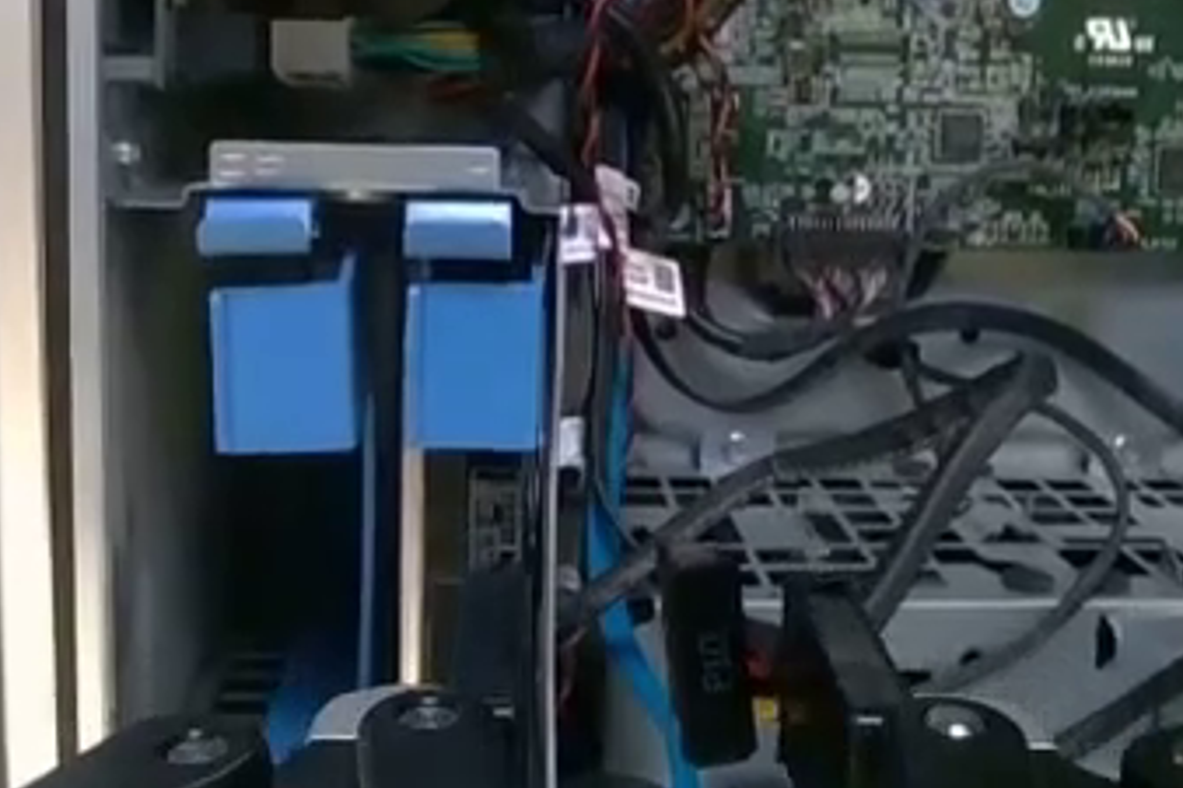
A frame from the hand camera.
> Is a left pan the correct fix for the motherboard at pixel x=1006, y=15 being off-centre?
No
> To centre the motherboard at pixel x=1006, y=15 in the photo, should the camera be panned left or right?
Right
